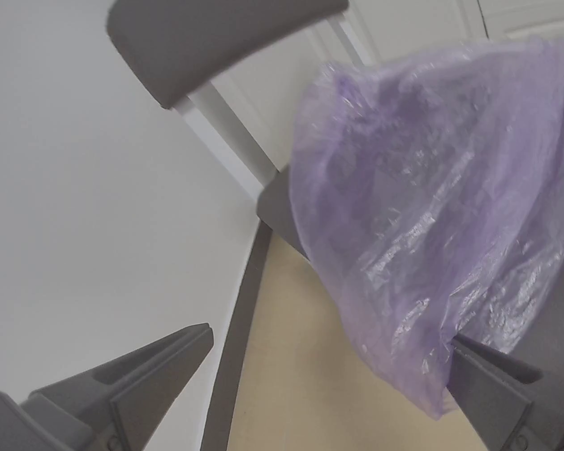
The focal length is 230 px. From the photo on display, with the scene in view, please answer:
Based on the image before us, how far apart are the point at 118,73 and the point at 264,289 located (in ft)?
2.945

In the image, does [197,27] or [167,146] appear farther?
[167,146]

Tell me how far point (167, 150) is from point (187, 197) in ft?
0.550

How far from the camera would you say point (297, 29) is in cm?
30.7

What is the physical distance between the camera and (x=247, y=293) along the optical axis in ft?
2.674

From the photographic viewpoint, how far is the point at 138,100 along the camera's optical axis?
2.111 ft

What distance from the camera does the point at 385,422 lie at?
0.363 m

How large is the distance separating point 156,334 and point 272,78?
0.752 meters

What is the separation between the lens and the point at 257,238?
96.5cm

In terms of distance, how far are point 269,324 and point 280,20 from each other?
779 millimetres

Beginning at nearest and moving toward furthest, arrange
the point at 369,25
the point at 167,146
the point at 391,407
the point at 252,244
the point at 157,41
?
the point at 157,41
the point at 391,407
the point at 369,25
the point at 167,146
the point at 252,244

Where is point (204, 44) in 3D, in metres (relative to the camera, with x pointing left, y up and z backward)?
(0.107, 0.229, -0.246)

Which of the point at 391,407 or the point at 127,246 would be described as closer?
the point at 391,407

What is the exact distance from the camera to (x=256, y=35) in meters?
0.270

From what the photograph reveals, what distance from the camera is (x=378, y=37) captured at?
463mm

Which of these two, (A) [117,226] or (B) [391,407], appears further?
(A) [117,226]

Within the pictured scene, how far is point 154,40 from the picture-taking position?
220 mm

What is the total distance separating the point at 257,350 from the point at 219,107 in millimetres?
790

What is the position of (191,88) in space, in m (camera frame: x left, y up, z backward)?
(0.125, 0.178, -0.271)

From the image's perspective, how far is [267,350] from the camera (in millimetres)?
672

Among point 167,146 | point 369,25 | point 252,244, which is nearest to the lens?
point 369,25

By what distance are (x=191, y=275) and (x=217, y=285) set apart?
100mm

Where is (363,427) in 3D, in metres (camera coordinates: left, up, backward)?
(-0.157, -0.438, -0.383)
